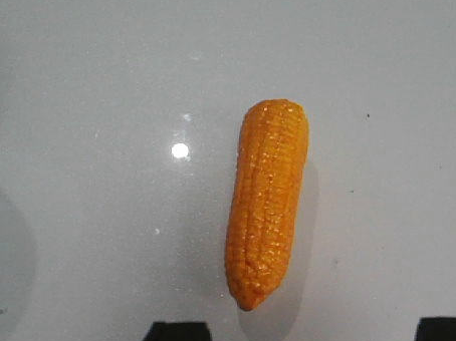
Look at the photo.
Q: Exceeds 6 centimeters in width: the corn at pixel (272, 141)?
A: no
Q: What's the distance from my viewpoint to the corn at pixel (272, 141)? Tell me briefly.
A: Somewhere near 29.8 centimeters.
Q: How long is it, the corn at pixel (272, 141)? Tell me briefly.
A: It comes to about 13.1 centimeters.
